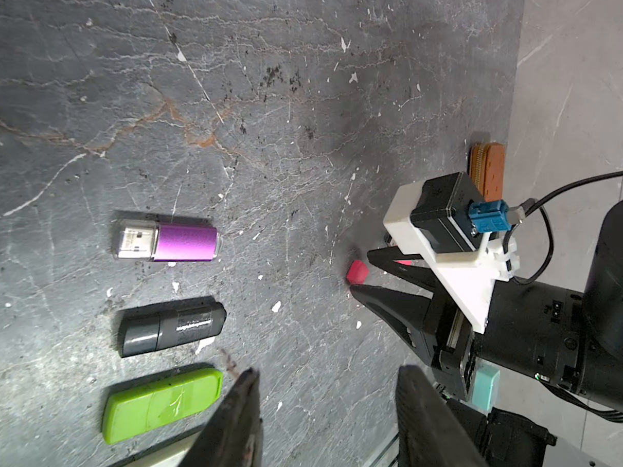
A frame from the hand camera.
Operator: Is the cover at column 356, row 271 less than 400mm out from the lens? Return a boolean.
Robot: True
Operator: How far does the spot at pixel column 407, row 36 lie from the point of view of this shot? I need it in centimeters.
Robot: The spot at pixel column 407, row 36 sits about 30.5cm away.
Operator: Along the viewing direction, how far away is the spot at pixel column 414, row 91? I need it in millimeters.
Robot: 330mm or so.
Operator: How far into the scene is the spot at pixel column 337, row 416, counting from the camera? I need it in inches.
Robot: About 12.8in from the camera.
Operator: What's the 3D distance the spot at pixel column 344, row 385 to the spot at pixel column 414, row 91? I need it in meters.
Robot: Around 0.271m, point to point.
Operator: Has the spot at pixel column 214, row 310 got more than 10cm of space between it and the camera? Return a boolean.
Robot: True
